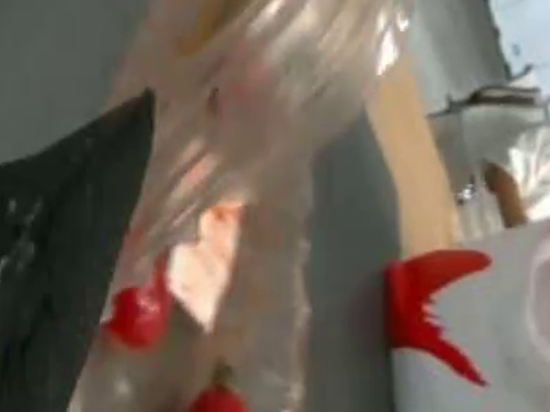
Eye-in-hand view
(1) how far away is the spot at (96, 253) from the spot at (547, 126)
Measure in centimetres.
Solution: It's about 235.6 cm.
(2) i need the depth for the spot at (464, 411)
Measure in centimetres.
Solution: Looks like 39.6 cm.
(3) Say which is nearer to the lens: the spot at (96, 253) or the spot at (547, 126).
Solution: The spot at (96, 253), I think.
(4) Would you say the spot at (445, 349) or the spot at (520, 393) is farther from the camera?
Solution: The spot at (445, 349) lies farther out.
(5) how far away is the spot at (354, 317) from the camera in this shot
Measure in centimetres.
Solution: I'd estimate 41.8 cm.
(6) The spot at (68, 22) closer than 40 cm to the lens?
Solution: Yes
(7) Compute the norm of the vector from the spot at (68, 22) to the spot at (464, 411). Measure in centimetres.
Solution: Just about 28.4 cm.
